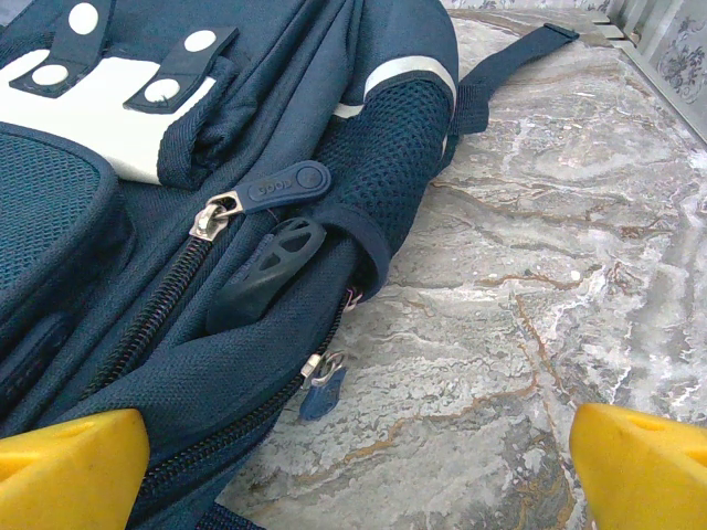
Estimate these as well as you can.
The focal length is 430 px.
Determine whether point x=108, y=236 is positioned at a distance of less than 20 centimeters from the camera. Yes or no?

Yes

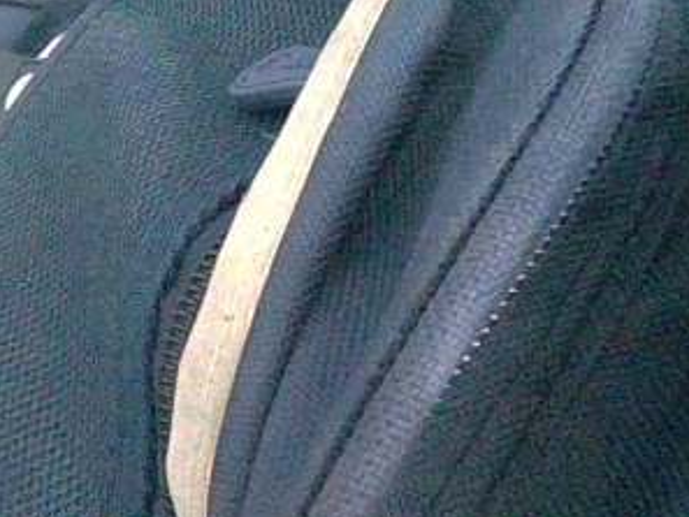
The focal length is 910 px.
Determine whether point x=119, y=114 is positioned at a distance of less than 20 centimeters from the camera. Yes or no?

Yes

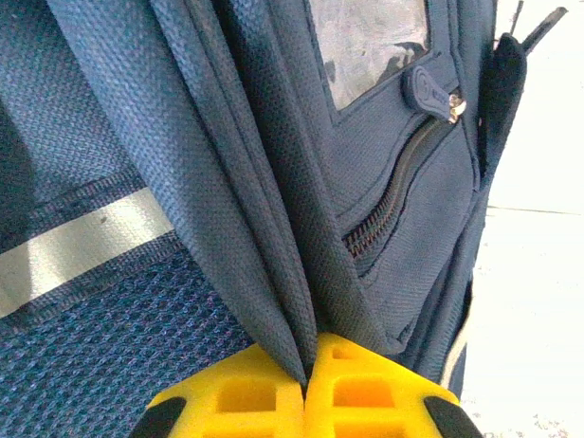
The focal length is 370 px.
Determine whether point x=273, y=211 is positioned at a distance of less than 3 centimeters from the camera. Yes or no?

No

